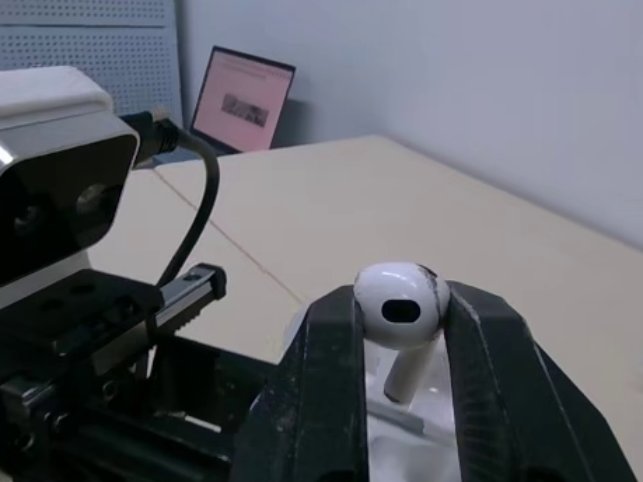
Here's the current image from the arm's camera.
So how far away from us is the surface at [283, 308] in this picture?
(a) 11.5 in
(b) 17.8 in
(b) 17.8 in
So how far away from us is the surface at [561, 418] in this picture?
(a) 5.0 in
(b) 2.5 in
(b) 2.5 in
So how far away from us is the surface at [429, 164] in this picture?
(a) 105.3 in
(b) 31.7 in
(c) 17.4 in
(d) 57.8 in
(b) 31.7 in
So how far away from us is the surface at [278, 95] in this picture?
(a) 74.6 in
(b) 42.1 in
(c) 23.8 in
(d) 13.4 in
(b) 42.1 in
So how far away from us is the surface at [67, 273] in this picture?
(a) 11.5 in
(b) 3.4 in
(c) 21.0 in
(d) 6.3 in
(d) 6.3 in
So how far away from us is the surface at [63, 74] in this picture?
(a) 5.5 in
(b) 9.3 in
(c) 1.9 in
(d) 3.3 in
(a) 5.5 in
